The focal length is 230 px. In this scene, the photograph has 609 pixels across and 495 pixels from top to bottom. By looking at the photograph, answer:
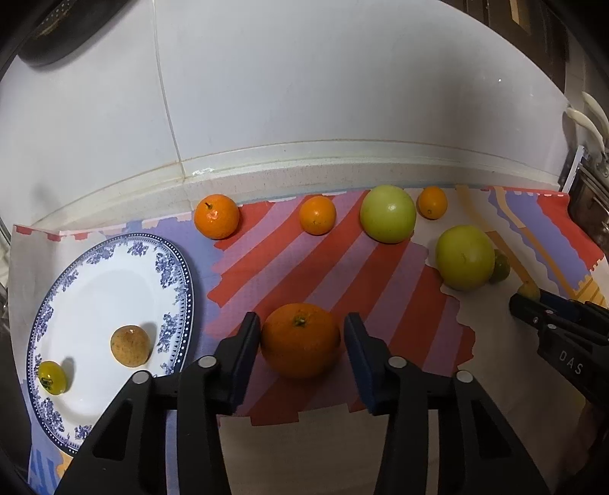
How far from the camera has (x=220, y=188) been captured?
0.695ft

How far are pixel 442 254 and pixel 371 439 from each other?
131 mm

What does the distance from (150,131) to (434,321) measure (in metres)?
0.291

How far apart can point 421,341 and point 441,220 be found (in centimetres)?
14.5

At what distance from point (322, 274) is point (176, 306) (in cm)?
10.8

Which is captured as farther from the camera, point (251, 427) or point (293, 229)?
point (293, 229)

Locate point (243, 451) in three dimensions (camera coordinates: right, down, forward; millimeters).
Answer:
(-31, 102, 90)

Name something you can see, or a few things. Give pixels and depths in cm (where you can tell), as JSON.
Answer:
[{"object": "patterned mat", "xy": [380, 305], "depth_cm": 15.3}, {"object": "small yellow-green fruit", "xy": [52, 378]}, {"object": "green apple", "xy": [388, 213], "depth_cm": 17.2}, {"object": "large orange", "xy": [299, 339], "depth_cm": 10.3}, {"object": "blue-and-white plate", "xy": [178, 263], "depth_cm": 16.9}, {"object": "brown round fruit", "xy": [130, 345], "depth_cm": 10.9}]

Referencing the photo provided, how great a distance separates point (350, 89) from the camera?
17.1cm

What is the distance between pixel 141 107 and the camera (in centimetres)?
14.5

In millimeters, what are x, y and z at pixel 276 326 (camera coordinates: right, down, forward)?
(-12, 33, 110)

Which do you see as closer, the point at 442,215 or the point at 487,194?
the point at 442,215

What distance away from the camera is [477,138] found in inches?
8.31

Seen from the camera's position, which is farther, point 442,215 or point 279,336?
point 442,215

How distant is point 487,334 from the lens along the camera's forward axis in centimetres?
12.6

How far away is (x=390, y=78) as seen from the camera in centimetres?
16.3

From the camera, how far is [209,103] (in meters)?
0.163

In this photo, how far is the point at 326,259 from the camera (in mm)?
183
